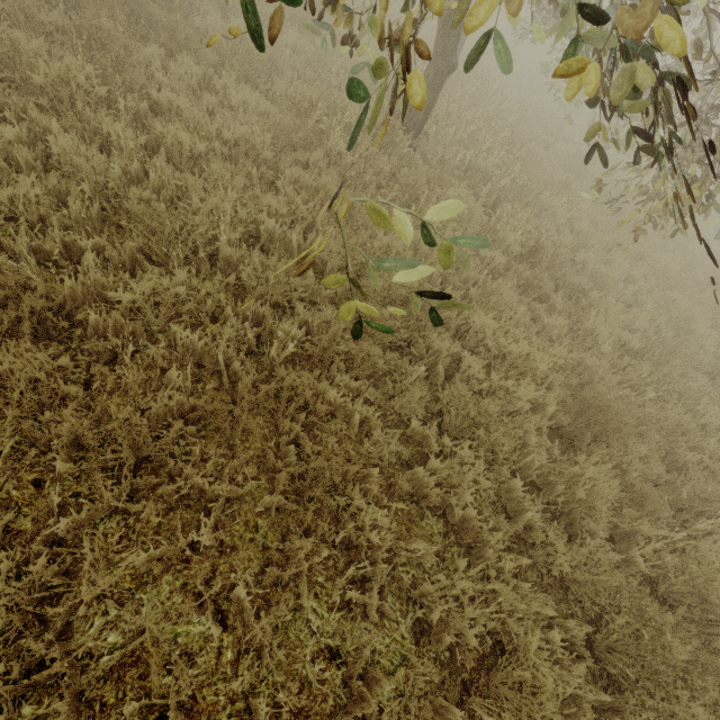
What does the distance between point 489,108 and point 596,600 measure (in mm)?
10652

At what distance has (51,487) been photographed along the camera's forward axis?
2.35 meters

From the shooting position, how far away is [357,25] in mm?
10000

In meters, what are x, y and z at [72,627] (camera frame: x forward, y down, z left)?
(2.04, 1.52, 1.63)

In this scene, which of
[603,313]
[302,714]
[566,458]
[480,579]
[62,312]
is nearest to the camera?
[302,714]

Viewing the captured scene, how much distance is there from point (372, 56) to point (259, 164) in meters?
2.45

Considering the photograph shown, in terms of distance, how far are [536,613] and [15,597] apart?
350 centimetres

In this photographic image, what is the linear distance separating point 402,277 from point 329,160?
4984 mm

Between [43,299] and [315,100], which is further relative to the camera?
[315,100]

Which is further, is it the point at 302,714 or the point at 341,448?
the point at 341,448

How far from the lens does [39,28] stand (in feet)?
14.3

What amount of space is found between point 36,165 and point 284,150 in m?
2.87

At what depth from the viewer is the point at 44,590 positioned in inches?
82.0

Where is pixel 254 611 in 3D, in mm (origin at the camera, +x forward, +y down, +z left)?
(2379, 1662, 695)

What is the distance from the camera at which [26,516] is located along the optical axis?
87.7 inches

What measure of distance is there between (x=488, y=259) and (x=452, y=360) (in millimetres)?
2120

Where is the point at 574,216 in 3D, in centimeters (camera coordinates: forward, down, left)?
(730, -291, -435)

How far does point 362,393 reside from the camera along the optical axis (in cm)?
357

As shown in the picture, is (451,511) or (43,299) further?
(451,511)

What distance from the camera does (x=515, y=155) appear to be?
842 centimetres

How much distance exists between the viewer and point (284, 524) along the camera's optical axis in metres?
2.73

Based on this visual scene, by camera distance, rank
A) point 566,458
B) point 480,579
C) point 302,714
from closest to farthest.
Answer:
point 302,714
point 480,579
point 566,458

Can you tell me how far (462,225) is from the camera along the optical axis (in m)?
5.28
